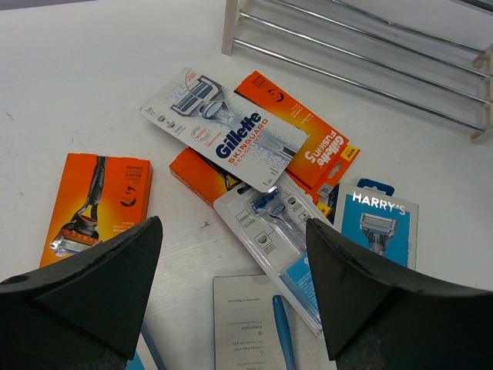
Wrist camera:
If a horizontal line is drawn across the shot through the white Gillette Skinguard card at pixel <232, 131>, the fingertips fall below it.
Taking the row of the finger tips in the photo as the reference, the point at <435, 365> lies below it.
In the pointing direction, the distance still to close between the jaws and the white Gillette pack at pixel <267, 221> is 119 mm.
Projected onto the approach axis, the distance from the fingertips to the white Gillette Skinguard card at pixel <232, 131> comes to 218 mm.
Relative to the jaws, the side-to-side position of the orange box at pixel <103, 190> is 166 mm to the left.
